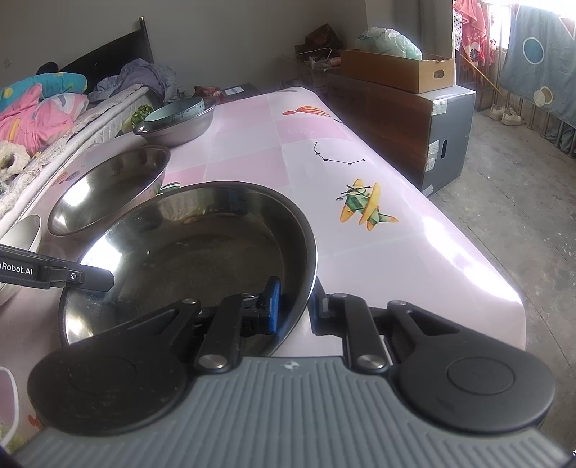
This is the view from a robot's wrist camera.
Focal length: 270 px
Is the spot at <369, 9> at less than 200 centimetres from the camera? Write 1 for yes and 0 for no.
1
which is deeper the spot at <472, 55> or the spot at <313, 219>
the spot at <472, 55>
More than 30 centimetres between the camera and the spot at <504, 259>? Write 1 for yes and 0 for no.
1
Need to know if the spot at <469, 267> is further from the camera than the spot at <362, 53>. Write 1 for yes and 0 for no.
0
